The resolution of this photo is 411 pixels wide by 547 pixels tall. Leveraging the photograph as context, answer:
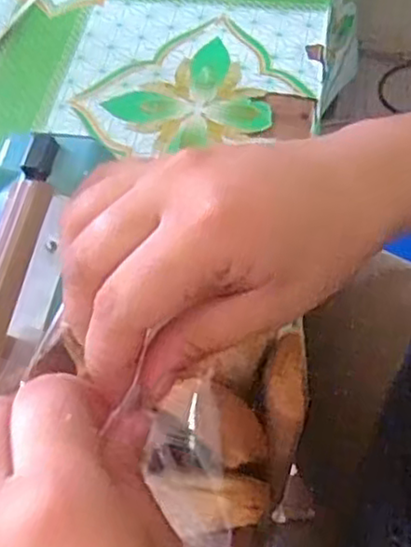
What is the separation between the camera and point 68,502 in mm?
170

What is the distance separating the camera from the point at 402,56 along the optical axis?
1.331m

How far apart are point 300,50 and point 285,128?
7.7 centimetres

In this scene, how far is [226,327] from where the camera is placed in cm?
22.1

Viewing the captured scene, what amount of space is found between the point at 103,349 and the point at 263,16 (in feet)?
1.343

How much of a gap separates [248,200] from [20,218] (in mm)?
213

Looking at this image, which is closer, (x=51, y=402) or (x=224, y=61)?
(x=51, y=402)

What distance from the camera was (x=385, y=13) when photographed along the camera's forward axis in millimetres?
1242

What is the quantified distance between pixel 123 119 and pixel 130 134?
16mm

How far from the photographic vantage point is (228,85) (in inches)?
19.94

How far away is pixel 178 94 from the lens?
511mm

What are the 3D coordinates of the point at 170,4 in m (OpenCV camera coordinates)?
(-0.030, -0.227, 0.552)

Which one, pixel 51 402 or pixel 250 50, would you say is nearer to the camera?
pixel 51 402

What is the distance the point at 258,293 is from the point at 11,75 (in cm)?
41.2

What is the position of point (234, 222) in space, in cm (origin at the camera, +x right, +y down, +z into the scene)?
(0.9, -1.6, 19.8)

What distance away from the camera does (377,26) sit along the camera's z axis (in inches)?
49.68

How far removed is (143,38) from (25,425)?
16.64 inches

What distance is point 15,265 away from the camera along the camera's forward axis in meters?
0.378

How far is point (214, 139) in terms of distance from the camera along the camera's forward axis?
0.493 meters

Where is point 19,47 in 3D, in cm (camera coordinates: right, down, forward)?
(-15.4, -18.8, 55.7)
